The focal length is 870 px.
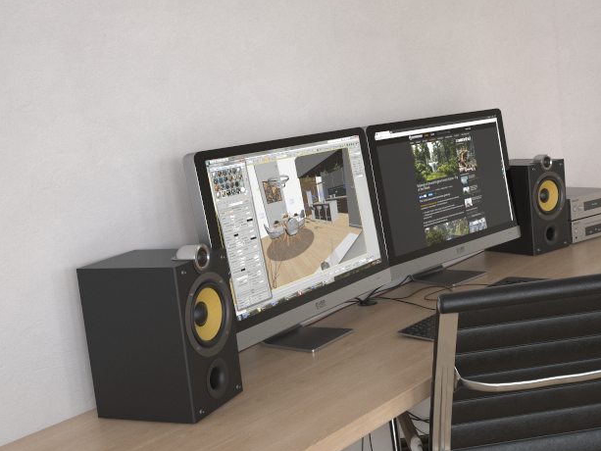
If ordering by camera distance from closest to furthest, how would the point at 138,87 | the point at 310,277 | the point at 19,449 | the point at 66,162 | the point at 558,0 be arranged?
the point at 19,449 → the point at 66,162 → the point at 138,87 → the point at 310,277 → the point at 558,0

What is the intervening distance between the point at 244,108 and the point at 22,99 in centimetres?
63

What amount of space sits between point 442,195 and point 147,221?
3.48 feet

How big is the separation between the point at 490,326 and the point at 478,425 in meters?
0.24

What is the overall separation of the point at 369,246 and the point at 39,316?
0.97 meters

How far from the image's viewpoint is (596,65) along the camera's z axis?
3.59 m

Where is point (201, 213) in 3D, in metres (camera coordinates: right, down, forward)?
(-0.22, -0.03, 1.97)

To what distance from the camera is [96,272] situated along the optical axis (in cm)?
182

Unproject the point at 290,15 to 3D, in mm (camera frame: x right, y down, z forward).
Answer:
(-26, -582, 2419)

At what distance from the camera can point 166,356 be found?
1781mm

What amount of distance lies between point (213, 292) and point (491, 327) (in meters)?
0.59

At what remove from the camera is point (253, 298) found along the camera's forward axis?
2.06 meters

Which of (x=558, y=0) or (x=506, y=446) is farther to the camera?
(x=558, y=0)

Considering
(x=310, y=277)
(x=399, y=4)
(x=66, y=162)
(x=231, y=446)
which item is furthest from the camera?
(x=399, y=4)

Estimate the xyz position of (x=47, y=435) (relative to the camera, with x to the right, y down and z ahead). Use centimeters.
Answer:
(-51, 43, 183)

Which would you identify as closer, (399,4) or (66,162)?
(66,162)

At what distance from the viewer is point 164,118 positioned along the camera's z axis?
2095 millimetres

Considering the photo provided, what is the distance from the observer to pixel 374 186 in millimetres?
2527

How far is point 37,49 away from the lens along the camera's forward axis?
1846 millimetres

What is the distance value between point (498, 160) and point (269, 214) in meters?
1.15

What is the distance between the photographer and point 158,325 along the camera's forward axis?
1776 mm

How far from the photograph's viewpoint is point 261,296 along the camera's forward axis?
2.08 metres

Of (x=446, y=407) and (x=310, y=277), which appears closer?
(x=446, y=407)
